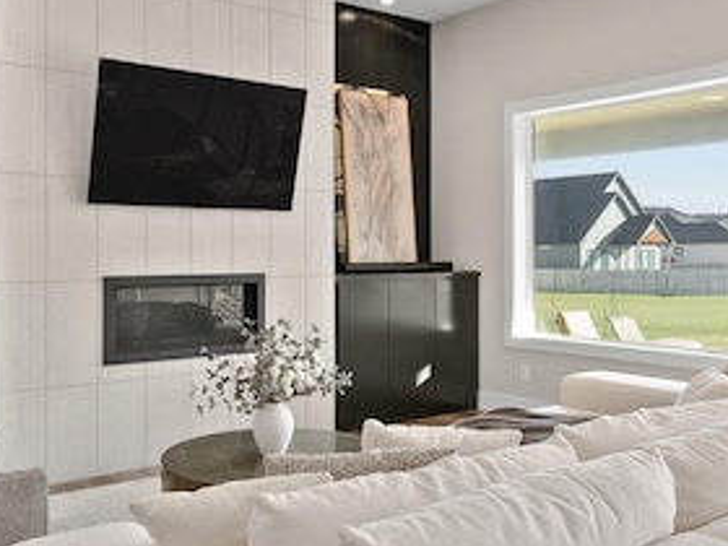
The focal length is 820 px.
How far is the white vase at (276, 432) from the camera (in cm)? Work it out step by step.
Endpoints: (274, 402), (274, 456)
Actual span ≈ 21.7 cm
Apparent span = 456 - 402 = 54 px
Distance from the camera = focal length * actual span / apparent span = 820 * 21.7 / 54 = 329.5 cm
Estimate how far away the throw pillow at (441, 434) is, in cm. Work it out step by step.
Endpoints: (360, 434), (520, 439)
Actual span ≈ 39.2 cm
Apparent span = sqrt((520 - 360)^2 + (439 - 434)^2) = 160 px
Distance from the camera = focal length * actual span / apparent span = 820 * 39.2 / 160 = 200.9 cm
